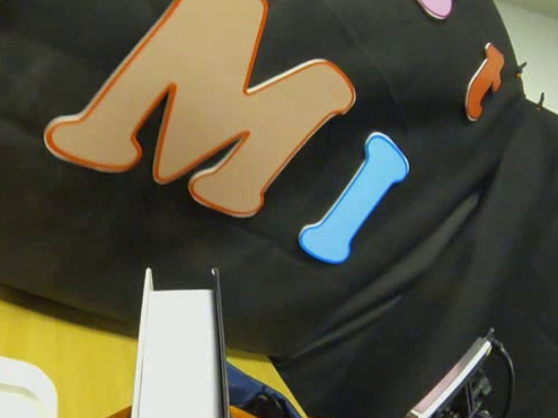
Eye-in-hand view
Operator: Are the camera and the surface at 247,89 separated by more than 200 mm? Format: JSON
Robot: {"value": true}
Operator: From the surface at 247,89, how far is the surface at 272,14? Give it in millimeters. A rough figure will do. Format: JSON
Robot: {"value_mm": 118}
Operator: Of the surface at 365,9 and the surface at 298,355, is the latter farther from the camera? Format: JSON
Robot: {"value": true}
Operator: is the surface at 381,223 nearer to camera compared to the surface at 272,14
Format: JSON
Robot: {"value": false}
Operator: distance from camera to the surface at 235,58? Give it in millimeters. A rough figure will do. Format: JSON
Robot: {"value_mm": 388}
